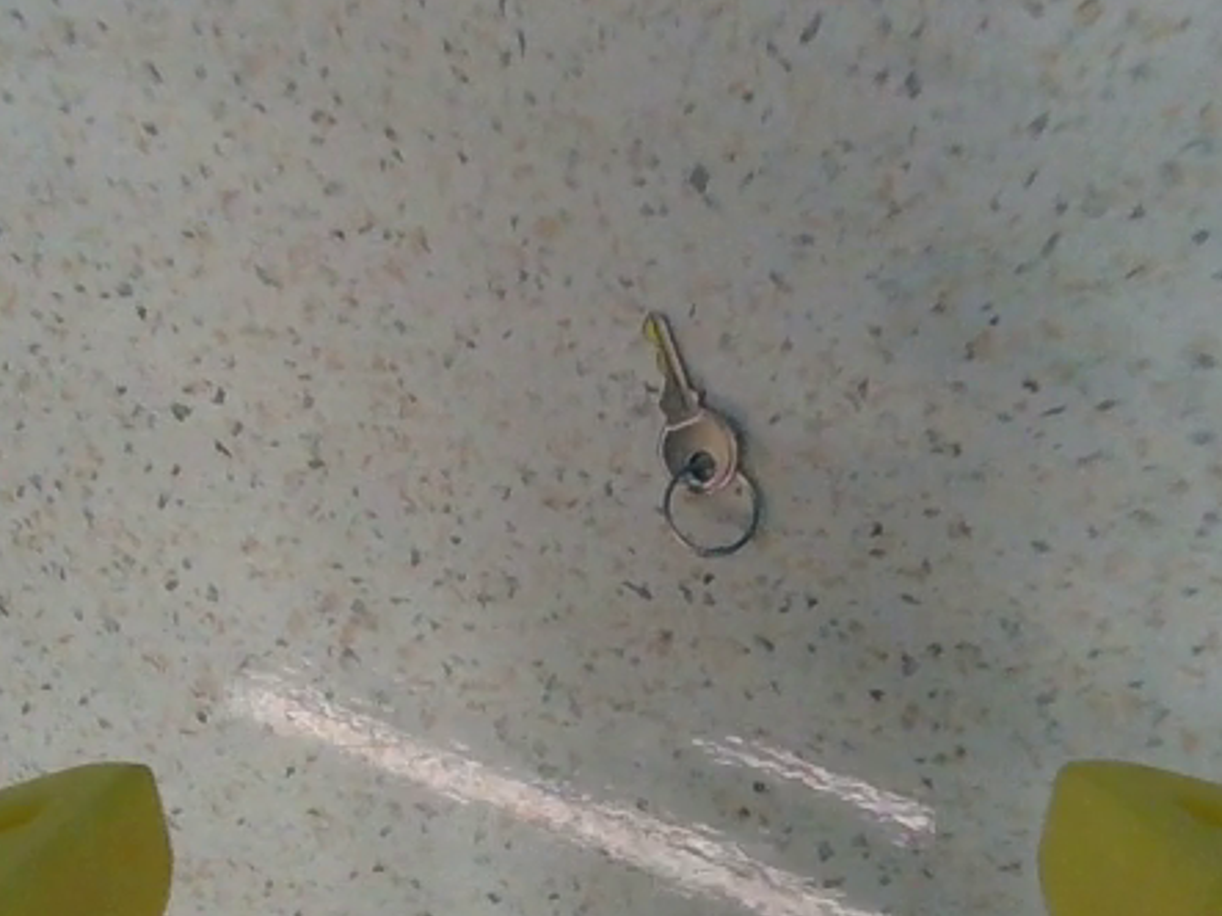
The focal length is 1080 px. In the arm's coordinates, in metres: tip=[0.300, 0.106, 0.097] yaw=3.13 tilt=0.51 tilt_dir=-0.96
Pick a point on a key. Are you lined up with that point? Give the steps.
Key: at (702, 451)
Where the gripper would land: (766, 601)
Offset right in the image: about -0.010 m
Offset up in the image: about 0.025 m
Image right, in the arm's axes = (cos(yaw), sin(yaw)) = (cos(3.13), sin(3.13)) = (-1.000, 0.012)
Image up, in the arm's axes = (-sin(yaw), cos(yaw)) = (-0.012, -1.000)
Move = offset right * image right + offset up * image up = -0.010 * (-1.000, 0.012) + 0.025 * (-0.012, -1.000) = (0.010, -0.025) m
Goal = tip + move = (0.300, 0.106) + (0.010, -0.025) = (0.310, 0.081) m
Length of the move = sqrt(0.010^2 + (-0.025)^2) = 0.027 m
Lined up (within 0.02 m)? 0.027 >= 0.02, so no
